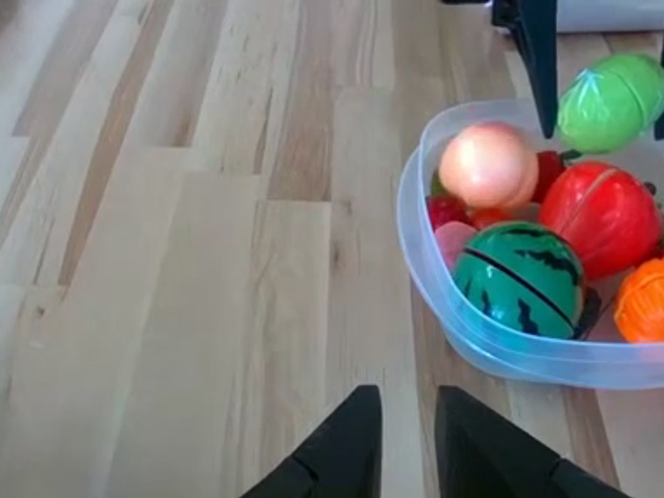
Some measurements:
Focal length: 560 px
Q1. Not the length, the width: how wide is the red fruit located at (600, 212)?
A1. Looks like 5.6cm.

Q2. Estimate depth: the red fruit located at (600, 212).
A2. 25.6cm.

